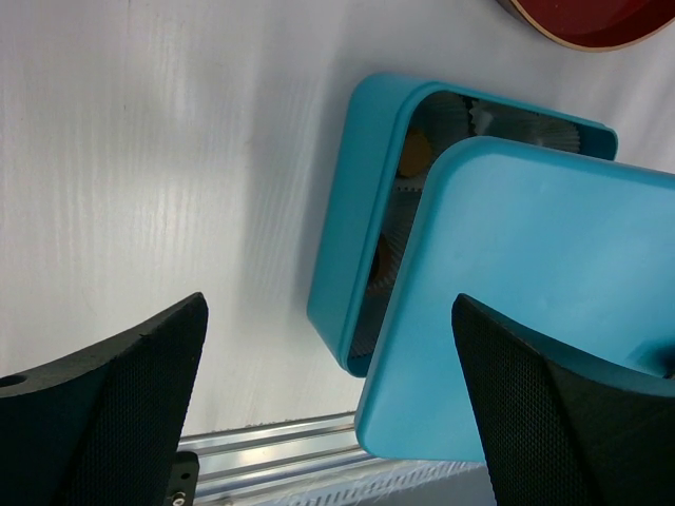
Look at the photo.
Input: When you look at this photo, can you tell me which of the two, the point at 280,443 or the point at 234,170, is positioned farther away from the camera that took it?
Output: point at 280,443
Input: how far away is the teal box at 365,211 from the camera in this shot
(Unit: centimeters) Just the number.
Output: 23
Input: Check whether the distance from the camera to the point at 75,183 is below 9.9 cm.
Output: nope
